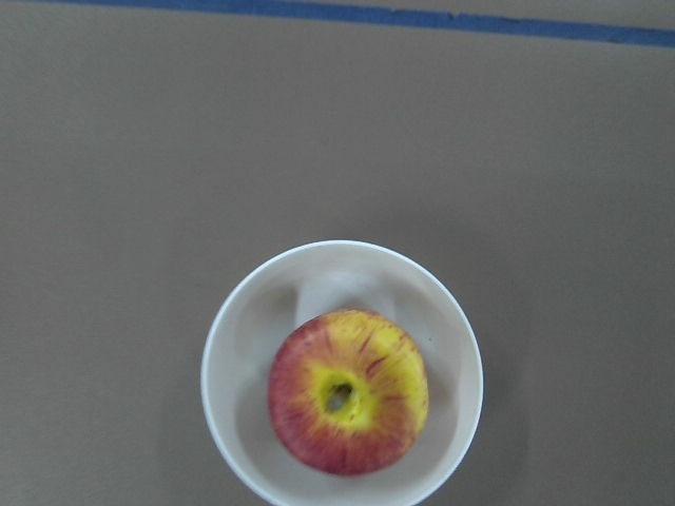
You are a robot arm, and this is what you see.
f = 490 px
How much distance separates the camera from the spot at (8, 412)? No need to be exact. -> From the viewpoint of this photo, the spot at (8, 412) is 25cm away.
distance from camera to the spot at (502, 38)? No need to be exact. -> The picture puts the spot at (502, 38) at a depth of 26cm.
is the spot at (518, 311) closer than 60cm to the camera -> yep
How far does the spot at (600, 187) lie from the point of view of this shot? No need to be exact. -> Measured from the camera, the spot at (600, 187) is 26cm away.
